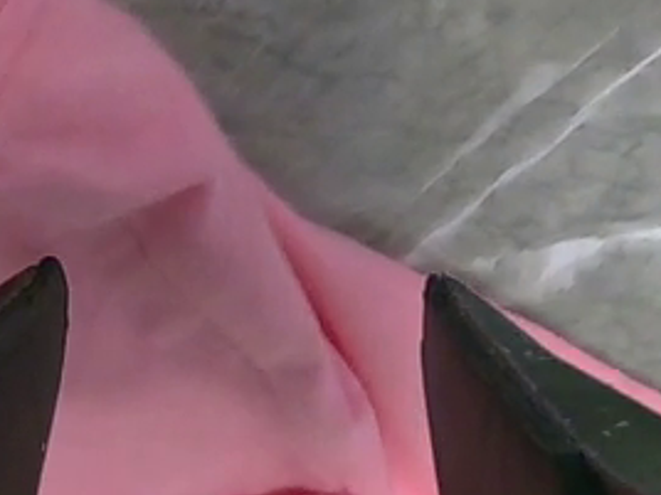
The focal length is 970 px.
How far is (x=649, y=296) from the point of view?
221 mm

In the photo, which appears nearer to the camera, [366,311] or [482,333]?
[482,333]

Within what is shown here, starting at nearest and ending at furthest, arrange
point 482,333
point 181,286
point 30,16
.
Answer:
point 482,333 < point 30,16 < point 181,286

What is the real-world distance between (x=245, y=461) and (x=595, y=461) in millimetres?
129

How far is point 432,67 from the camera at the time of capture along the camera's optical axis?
17.5 centimetres

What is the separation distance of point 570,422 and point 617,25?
111 millimetres

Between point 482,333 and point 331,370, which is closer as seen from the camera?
point 482,333

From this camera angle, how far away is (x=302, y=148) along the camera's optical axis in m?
0.176

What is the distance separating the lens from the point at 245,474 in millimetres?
203

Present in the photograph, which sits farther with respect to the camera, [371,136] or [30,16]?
[371,136]

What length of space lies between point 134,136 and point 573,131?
87 millimetres

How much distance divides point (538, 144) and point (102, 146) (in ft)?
0.279

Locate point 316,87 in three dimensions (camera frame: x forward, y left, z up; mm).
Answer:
(170, 3, 29)

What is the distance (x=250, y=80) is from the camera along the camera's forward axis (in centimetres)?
16.6

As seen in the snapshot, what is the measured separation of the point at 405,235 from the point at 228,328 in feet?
0.130

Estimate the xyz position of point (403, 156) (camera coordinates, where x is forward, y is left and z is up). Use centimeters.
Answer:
(18.3, -1.4, 1.7)

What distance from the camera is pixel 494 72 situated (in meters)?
0.179

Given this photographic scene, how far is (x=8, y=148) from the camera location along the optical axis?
152 mm

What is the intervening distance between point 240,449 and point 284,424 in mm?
11

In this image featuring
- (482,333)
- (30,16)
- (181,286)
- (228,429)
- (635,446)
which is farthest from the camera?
(228,429)

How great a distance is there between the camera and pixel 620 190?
203 millimetres

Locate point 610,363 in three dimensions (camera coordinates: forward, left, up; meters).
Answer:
(0.229, -0.064, -0.026)

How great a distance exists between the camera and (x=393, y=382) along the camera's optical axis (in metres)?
0.201
